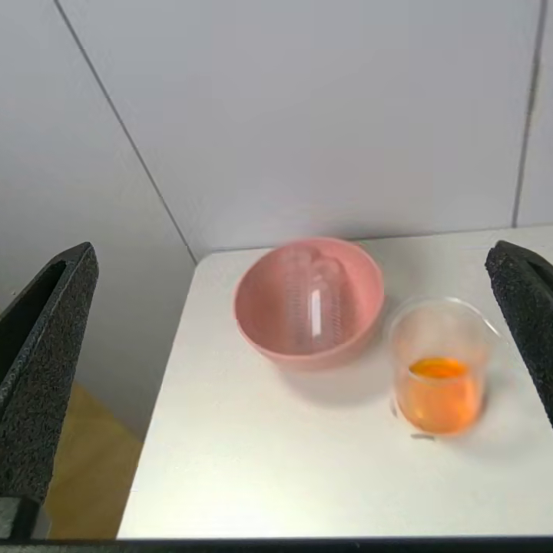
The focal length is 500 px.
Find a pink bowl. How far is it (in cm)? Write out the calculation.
Pixel: (259, 298)
Edges: (234, 302), (383, 302)
Size in pixels = 383 - 234 = 149 px
Real size: about 14.9 cm
Depth = focal length * real size / size in pixels = 500 * 14.9 / 149 = 50.0 cm
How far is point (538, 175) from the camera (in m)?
0.503
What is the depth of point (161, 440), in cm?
52.2
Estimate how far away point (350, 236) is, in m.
0.612
